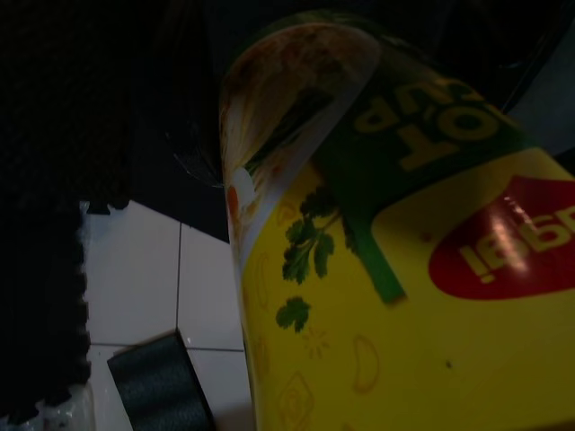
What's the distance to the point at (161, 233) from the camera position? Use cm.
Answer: I'd say 64.6 centimeters.
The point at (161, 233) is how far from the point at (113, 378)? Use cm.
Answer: Best guess: 29.4 centimeters.
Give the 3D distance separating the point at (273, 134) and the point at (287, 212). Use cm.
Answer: Just about 1.7 centimeters.
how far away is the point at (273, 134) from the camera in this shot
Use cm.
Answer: I'd say 6.9 centimeters.
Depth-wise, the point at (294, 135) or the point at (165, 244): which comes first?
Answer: Going with the point at (294, 135).
